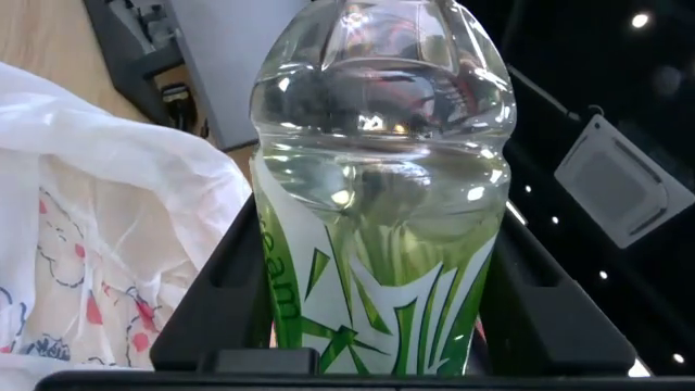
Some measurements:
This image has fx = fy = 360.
Tell me how much more distant the surface at x=664, y=217 is than the surface at x=19, y=292.
1: 161.6 in 2: 94.8 in 3: 275.4 in
2
Estimate the camera's range to the surface at x=60, y=244.
1: 18.7 in 2: 12.0 in 3: 7.7 in
2
Which of these two is further from the camera: the surface at x=635, y=285, the surface at x=106, y=65?
1: the surface at x=106, y=65 2: the surface at x=635, y=285
2
Find the distance between the surface at x=618, y=140 and the camera.
1: 205.2 in 2: 110.9 in
2
Work out how far the surface at x=36, y=353 is from the camera's viewpoint.
1: 14.8 in 2: 5.8 in 3: 23.6 in 4: 9.3 in
4
Please determine how far apart the surface at x=19, y=292 and the surface at x=106, y=65 are.
1: 18.9 in 2: 13.3 in
1
